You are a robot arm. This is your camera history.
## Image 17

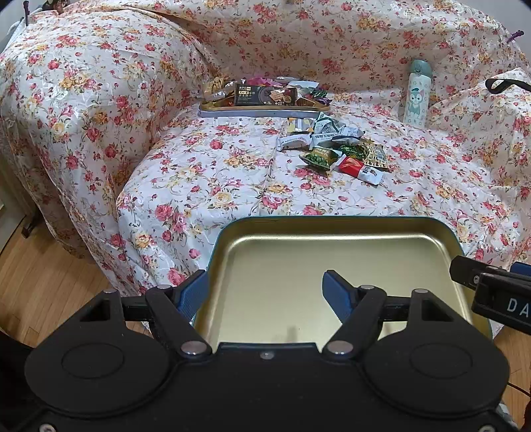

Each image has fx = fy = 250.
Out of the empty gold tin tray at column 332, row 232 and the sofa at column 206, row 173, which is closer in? The empty gold tin tray.
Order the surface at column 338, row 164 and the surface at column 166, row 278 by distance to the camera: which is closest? The surface at column 166, row 278.
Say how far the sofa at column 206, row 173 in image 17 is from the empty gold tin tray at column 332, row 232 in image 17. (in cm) 22 cm.
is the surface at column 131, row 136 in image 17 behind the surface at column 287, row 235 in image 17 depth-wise Yes.
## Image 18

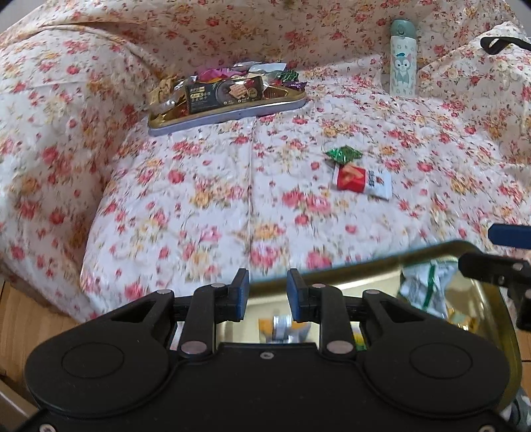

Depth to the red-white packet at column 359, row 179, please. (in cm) 30 cm.
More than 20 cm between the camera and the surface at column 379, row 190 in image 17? Yes.
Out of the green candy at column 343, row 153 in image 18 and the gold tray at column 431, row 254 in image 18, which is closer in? The gold tray.
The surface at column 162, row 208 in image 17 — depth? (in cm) 33 cm.
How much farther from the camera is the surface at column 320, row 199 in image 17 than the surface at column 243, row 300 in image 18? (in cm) 23 cm.
